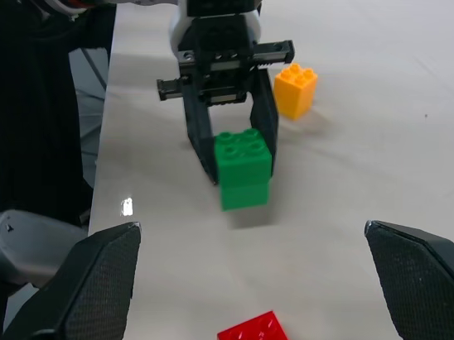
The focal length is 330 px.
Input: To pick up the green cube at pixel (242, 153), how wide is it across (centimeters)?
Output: 3.2 centimeters
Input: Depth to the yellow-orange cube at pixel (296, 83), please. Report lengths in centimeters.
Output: 29.5 centimeters
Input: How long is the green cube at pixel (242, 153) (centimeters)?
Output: 4.5 centimeters
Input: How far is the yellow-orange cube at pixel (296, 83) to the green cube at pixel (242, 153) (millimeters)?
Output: 140 millimeters
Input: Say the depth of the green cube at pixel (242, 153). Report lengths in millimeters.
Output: 193 millimeters
